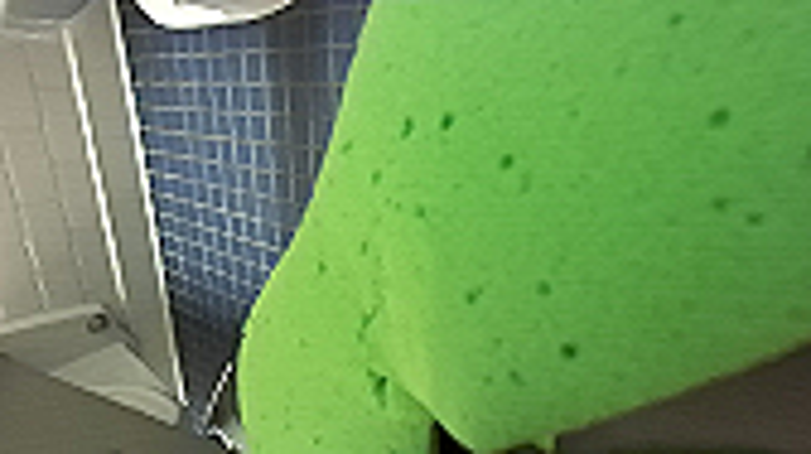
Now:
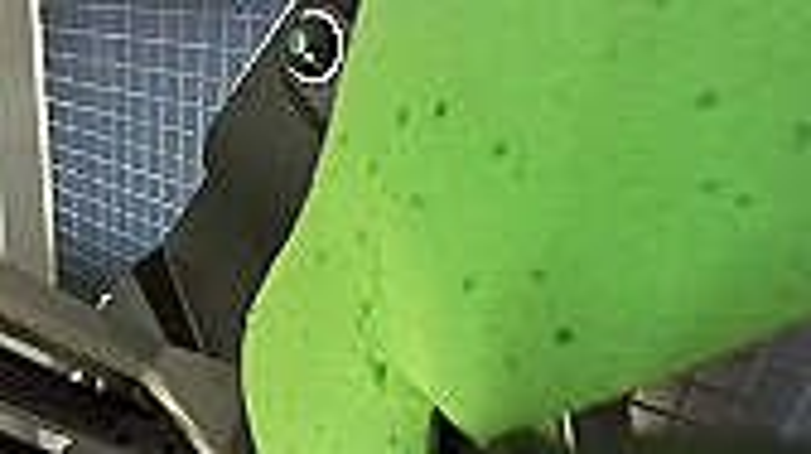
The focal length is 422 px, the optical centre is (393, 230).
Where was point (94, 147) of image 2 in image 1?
[191, 192]
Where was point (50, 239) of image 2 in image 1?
[161, 279]
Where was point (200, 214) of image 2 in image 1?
hidden
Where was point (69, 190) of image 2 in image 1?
[173, 234]
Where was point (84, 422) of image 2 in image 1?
out of view
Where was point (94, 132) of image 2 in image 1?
[189, 178]
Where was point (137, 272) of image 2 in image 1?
hidden
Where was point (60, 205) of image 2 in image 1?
[166, 248]
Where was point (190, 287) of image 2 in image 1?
hidden
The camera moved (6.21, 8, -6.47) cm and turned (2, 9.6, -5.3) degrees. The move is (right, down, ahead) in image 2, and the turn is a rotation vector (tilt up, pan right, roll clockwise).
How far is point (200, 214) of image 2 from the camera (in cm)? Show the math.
Match in image 1: hidden, so can't triangulate
Depth ≈ 47.4 cm
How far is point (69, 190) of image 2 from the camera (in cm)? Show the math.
Match in image 1: (173, 234)
Lens distortion: small
With the camera's turn undone = (173, 234) rotated by (-2, -9.6, 5.3) degrees = (73, 224)
Parallax in y = 224 - 190 = 34 px
Pixels from centre = 224 - 230 = -6 px
Depth = (focal length * move down - pixels from centre * move ahead) / parallax = (422 * 8 - (-6) * (-6.47)) / 34 = (3376 - 38.82) / 34 = 3337.18 / 34 = 98.2 cm
